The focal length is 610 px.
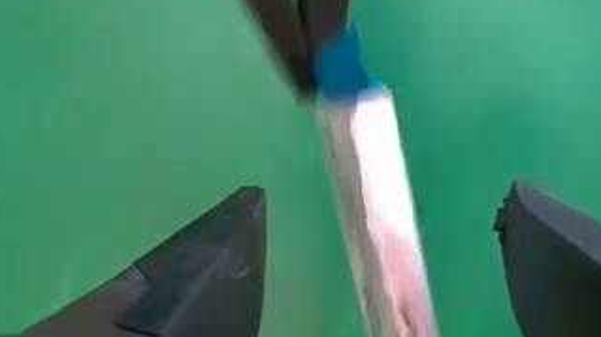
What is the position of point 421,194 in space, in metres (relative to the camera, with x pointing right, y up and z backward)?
(0.034, -0.007, -0.172)

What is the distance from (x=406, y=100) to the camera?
186 millimetres

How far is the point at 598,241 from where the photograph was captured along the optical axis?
8.0 cm

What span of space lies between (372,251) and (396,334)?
0.014 metres

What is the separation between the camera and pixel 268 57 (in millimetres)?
203

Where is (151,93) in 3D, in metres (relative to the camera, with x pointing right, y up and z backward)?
(-0.049, 0.025, -0.206)

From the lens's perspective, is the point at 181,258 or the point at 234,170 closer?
the point at 181,258

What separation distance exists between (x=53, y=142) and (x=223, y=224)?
0.138 metres

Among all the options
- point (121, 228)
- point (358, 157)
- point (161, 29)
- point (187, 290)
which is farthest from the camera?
point (161, 29)

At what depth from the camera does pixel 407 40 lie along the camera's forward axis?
0.195 metres

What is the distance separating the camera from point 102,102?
208 millimetres

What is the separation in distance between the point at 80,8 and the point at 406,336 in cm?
18.2

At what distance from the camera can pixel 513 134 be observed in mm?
175

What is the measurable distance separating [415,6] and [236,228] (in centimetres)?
14.1

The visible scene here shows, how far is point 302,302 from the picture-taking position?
0.166 m

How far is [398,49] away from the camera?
195mm

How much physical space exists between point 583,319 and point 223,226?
1.89 inches

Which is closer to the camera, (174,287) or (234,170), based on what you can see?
(174,287)

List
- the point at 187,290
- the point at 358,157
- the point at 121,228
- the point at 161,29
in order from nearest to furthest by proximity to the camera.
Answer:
the point at 187,290, the point at 358,157, the point at 121,228, the point at 161,29

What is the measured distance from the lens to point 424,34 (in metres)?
0.195

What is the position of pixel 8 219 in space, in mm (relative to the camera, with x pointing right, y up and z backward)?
(-89, -15, -194)

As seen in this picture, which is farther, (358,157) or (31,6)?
(31,6)

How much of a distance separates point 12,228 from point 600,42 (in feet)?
0.622
